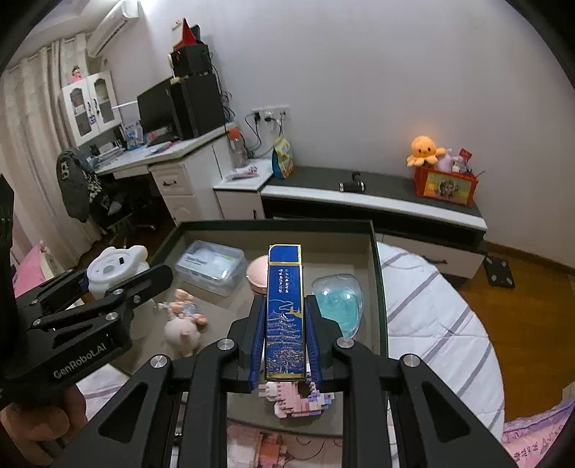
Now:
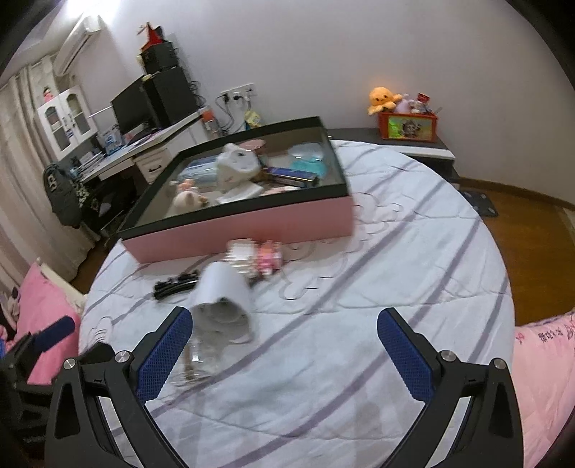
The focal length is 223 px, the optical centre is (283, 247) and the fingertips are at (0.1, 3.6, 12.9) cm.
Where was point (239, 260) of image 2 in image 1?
[239, 461]
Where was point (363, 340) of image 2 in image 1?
out of view
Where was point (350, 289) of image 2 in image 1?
out of view
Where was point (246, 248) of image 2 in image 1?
[247, 449]
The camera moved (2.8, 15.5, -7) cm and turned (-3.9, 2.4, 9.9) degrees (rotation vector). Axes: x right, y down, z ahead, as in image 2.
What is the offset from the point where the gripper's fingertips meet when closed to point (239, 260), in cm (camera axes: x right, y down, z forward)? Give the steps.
Same point in image 1: (239, 461)
Lens distortion: too large to triangulate
Depth: about 19.2 cm
Right of the camera = (x - centre x) * depth / focal length = (239 - 283) * 19.2 / 223 = -3.8 cm
Down from the camera = (y - centre y) * depth / focal length = (260 - 247) * 19.2 / 223 = 1.1 cm
From the fingertips = (right, down, depth) - fingertips = (-3.8, 1.1, 19.2) - (0.1, 3.6, 12.9) = (-3.9, -2.5, 6.3) cm
Between the fingers? no
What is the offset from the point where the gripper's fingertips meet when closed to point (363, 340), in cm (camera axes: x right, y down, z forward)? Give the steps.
Same point in image 1: out of view, so can't triangulate
Depth: about 14.0 cm
Right of the camera: about 5.7 cm
Down from the camera: about 6.6 cm
From the fingertips = (right, down, depth) - fingertips = (5.7, 6.6, 14.0) - (0.1, 3.6, 12.9) = (5.6, 3.0, 1.1) cm
Between the fingers? no
